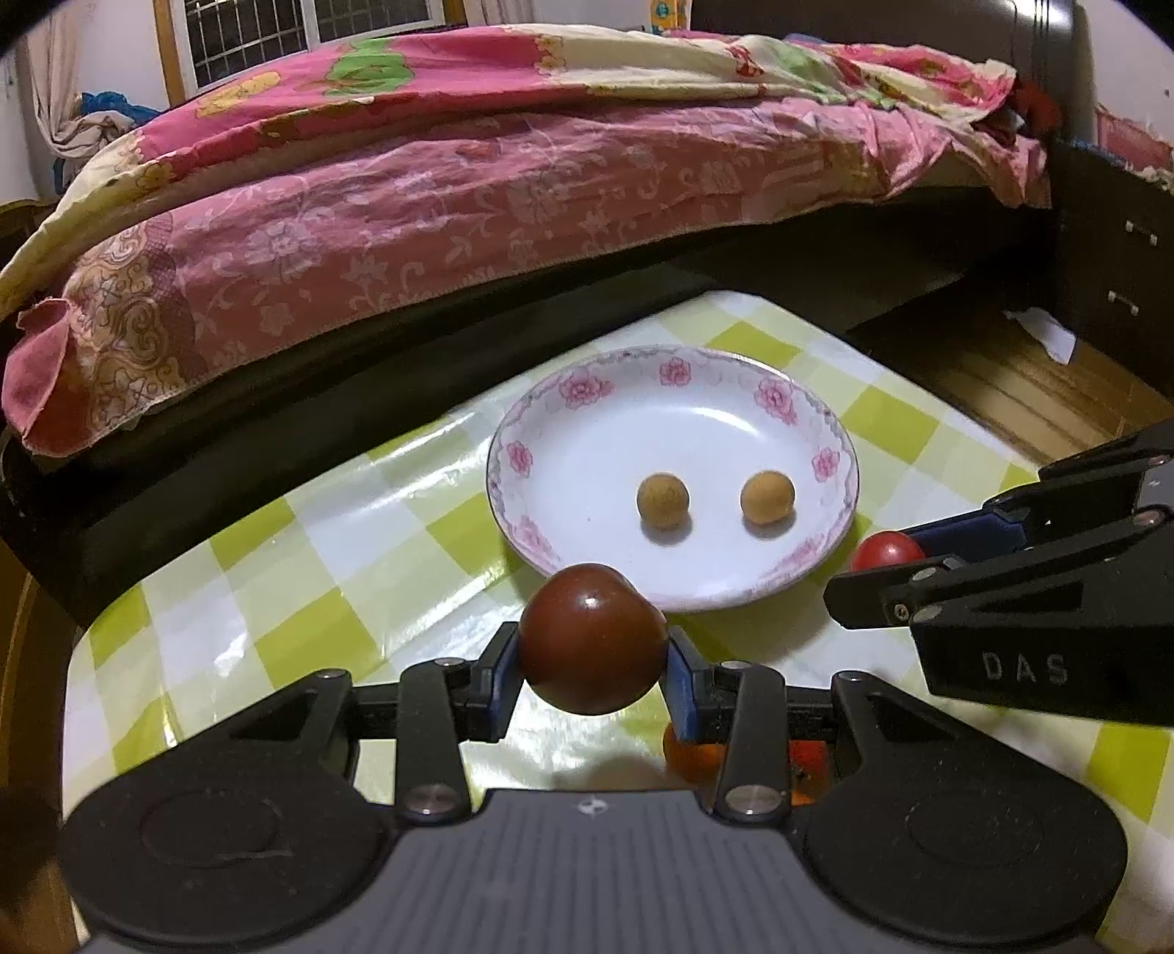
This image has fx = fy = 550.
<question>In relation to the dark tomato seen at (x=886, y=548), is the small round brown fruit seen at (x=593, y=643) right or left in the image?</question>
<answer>left</answer>
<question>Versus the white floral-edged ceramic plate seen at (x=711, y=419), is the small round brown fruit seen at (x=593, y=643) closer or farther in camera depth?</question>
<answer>closer</answer>
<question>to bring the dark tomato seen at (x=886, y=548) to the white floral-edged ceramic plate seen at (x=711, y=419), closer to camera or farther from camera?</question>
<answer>farther</answer>
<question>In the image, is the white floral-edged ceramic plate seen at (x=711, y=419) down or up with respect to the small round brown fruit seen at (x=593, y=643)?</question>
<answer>up</answer>
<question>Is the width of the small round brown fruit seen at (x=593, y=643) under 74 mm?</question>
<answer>Yes.</answer>
